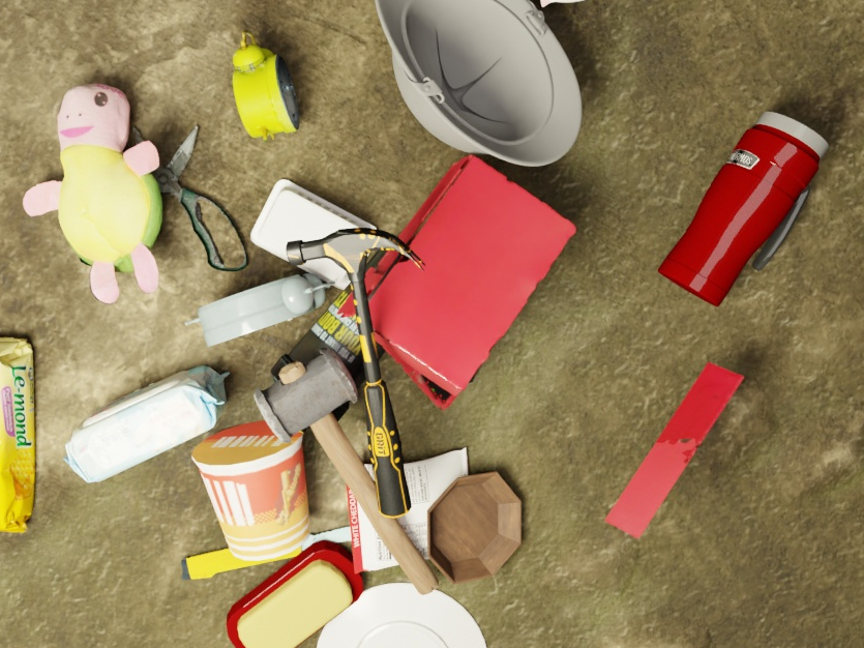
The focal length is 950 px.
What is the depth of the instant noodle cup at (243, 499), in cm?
106.4
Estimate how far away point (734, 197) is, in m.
0.981
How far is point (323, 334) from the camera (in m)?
0.998
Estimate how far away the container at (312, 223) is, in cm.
105.2
